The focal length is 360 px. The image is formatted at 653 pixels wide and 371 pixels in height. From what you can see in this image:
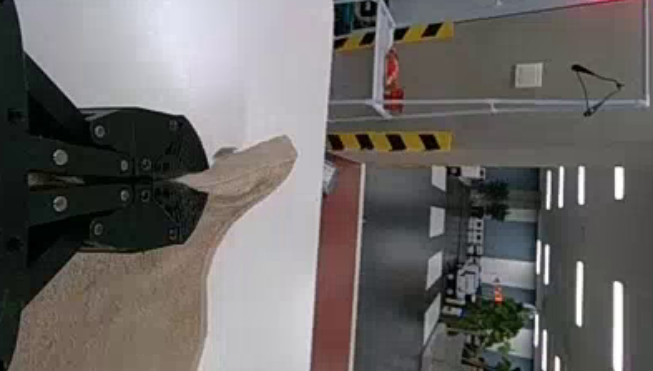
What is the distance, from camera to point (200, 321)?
0.907 feet

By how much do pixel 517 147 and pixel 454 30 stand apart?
0.724 m

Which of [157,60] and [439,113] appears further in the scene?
[439,113]

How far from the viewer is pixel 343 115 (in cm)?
218.5

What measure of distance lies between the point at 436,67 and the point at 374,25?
19.38 inches

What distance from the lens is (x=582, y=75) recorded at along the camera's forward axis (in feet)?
5.515

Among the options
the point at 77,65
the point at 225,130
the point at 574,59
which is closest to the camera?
the point at 77,65

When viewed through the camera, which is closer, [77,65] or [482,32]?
[77,65]

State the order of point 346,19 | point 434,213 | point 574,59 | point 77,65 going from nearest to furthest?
1. point 77,65
2. point 574,59
3. point 346,19
4. point 434,213

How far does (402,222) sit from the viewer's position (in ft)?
15.190

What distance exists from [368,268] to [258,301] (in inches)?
123.26

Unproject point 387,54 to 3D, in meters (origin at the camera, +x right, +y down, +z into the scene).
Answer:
(0.321, -0.685, 1.861)

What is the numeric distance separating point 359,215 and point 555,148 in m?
1.624

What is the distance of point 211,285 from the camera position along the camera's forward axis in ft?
1.017

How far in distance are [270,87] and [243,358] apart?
273mm

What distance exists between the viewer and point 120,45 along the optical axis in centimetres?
22.5

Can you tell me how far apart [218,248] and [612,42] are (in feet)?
6.811

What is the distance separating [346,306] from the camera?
9.639 ft

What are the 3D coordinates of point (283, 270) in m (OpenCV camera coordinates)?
(-0.049, 0.096, 0.411)

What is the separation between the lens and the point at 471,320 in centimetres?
819.1

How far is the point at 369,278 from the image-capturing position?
343.9 centimetres

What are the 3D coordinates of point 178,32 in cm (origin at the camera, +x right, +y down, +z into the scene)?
(-11.0, -11.3, 26.4)

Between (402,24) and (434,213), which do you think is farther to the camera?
(434,213)
